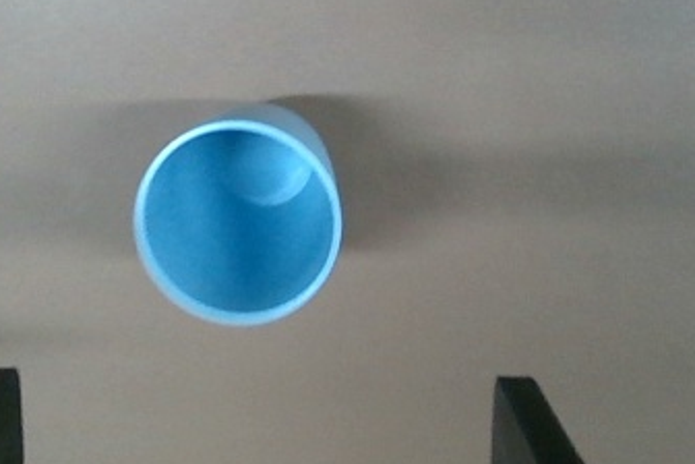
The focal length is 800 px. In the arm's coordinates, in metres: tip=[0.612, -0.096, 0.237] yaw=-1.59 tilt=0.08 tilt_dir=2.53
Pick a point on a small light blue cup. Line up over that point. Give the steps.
Small light blue cup: at (234, 216)
Going straight down, the gripper lands at: (308, 167)
Offset right in the picture ≈ -0.036 m
Offset up in the picture ≈ -0.021 m
Picture right, in the arm's axes = (cos(yaw), sin(yaw)) = (cos(-1.59), sin(-1.59)) = (-0.019, -1.000)
Picture up, in the arm's axes = (-sin(yaw), cos(yaw)) = (1.000, -0.019)
Move = offset right × picture right + offset up × picture up = -0.036 × (-0.019, -1.000) + (-0.021) × (1.000, -0.019) = (-0.020, 0.036) m
New position = tip + move = (0.612, -0.096) + (-0.020, 0.036) = (0.592, -0.060) m
Distance to move = √((-0.020)² + 0.036²) = 0.041 m
Lined up before moving (within 0.02 m)? 0.041 ≥ 0.02, so no
